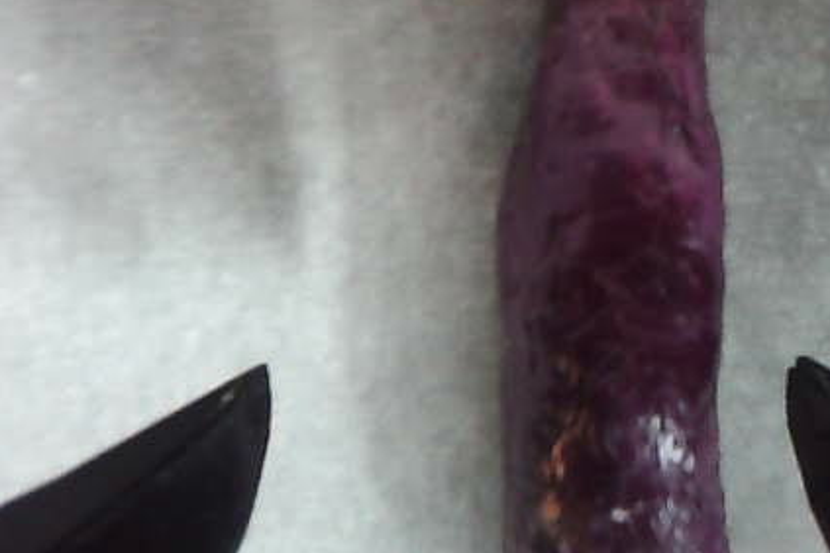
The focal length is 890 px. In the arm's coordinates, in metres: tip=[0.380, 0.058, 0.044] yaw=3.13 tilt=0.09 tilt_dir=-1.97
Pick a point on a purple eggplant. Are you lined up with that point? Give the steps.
Purple eggplant: at (619, 328)
Where the gripper would land: (530, 391)
Offset right in the image ≈ 0.012 m
Offset up in the image ≈ 0.013 m
Image right, in the arm's axes = (cos(yaw), sin(yaw)) = (cos(3.13), sin(3.13)) = (-1.000, 0.012)
Image up, in the arm's axes = (-sin(yaw), cos(yaw)) = (-0.012, -1.000)
Move = offset right × image right + offset up × image up = 0.012 × (-1.000, 0.012) + 0.013 × (-0.012, -1.000) = (-0.012, -0.013) m
Target = tip + move = (0.380, 0.058) + (-0.012, -0.013) = (0.368, 0.045) m
Distance to move = √((-0.012)² + (-0.013)²) = 0.018 m
Lined up (within 0.02 m)? 0.018 < 0.02, so yes
